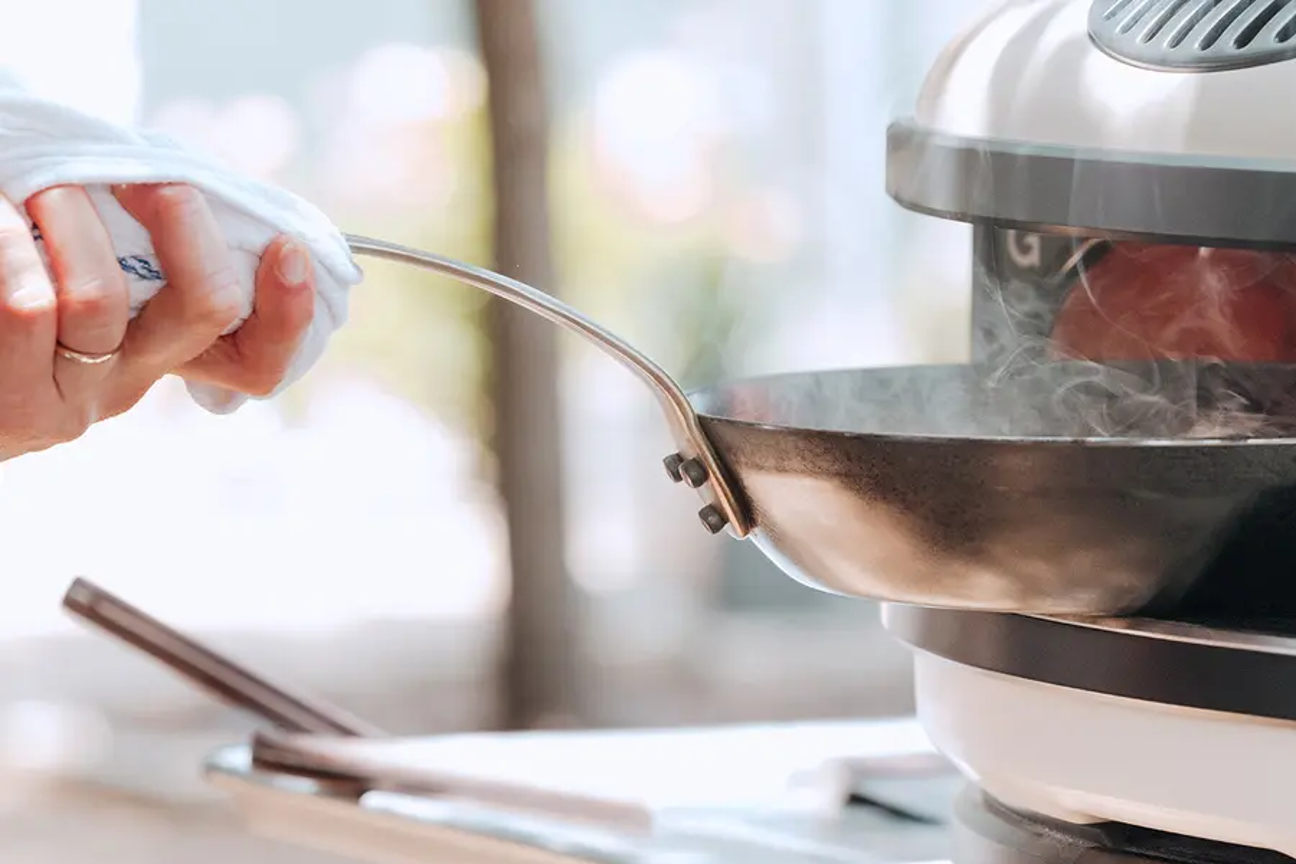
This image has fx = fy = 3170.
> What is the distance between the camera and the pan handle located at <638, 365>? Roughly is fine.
85 centimeters
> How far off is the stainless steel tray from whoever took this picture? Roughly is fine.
104 centimeters
